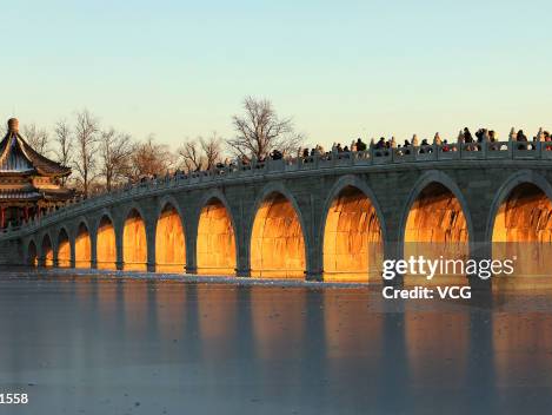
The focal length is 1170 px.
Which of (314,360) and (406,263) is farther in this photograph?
(406,263)

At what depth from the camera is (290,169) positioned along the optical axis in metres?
49.0

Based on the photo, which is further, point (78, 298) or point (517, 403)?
point (78, 298)

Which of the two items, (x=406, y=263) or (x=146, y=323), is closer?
(x=146, y=323)

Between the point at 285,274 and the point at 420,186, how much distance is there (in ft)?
41.6

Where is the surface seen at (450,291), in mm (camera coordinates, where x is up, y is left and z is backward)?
(-3015, -6240, -41645)

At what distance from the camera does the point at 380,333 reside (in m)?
24.5

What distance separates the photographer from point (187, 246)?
58.4 meters

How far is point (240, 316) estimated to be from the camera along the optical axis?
29576mm

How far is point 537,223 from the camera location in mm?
39830

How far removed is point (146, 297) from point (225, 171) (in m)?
17.1

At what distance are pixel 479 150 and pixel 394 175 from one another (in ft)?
15.7

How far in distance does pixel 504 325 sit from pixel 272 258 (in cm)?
2766

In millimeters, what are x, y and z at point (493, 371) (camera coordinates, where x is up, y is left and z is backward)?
(-2607, -3456, -18439)

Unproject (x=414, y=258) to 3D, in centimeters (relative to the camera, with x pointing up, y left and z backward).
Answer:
(-193, -525, -4395)

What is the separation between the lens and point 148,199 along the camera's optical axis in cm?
6340

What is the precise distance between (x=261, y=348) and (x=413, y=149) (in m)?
20.8

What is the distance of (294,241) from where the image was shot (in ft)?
177

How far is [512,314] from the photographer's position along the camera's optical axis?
29289 millimetres

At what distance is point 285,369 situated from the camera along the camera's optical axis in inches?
756

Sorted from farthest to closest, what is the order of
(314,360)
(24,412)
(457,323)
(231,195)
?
(231,195) → (457,323) → (314,360) → (24,412)

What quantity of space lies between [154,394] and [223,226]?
4186cm

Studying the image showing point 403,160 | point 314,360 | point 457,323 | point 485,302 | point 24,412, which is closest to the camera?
point 24,412
